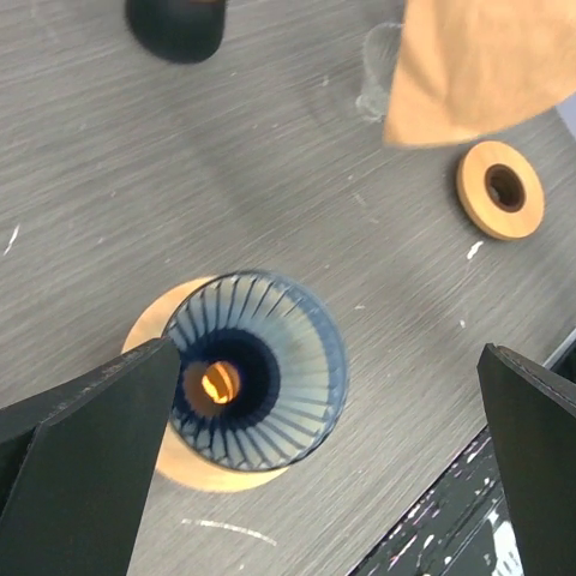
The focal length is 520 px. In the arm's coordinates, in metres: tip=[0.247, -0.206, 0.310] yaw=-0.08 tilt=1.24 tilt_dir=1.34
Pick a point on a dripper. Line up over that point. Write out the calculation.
Dripper: at (256, 366)
Where the gripper would land: (209, 409)
Error right in the image ≈ 0.028 m
Error up in the image ≈ 0.027 m
Image right, in the arm's axes = (cos(yaw), sin(yaw)) = (cos(-0.08), sin(-0.08)) = (0.997, -0.080)
Image up, in the arm's axes = (-sin(yaw), cos(yaw)) = (0.080, 0.997)
Move = error right · image right + error up · image up = 0.028 · (0.997, -0.080) + 0.027 · (0.080, 0.997) = (0.030, 0.025) m
Goal = tip + move = (0.247, -0.206) + (0.030, 0.025) = (0.277, -0.181) m
Length of the move = √(0.030² + 0.025²) = 0.039 m
Lined up before the move (within 0.02 m)? 0.039 ≥ 0.02, so no
